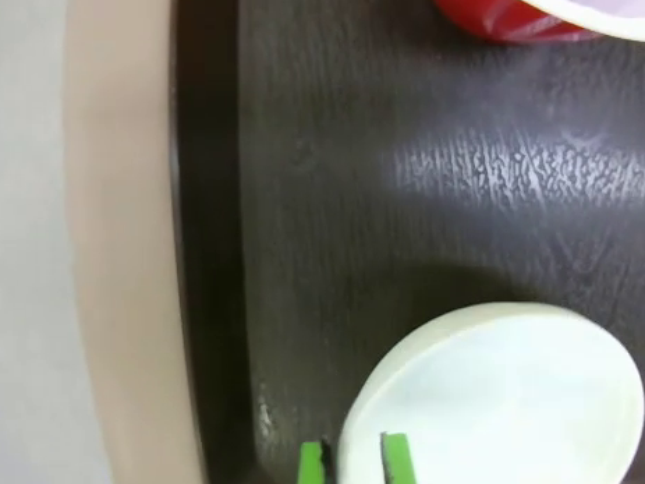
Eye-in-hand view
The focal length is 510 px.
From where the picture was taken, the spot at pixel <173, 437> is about 22 centimeters away.
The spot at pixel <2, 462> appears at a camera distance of 26 centimeters.
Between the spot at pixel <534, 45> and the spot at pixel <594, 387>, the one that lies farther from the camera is the spot at pixel <534, 45>.
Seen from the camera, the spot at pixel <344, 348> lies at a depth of 22 centimeters.
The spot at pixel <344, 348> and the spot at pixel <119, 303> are 10 centimeters apart.
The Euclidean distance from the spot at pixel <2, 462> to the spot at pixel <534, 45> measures 37 centimeters.
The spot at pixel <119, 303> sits 20 centimeters from the camera.
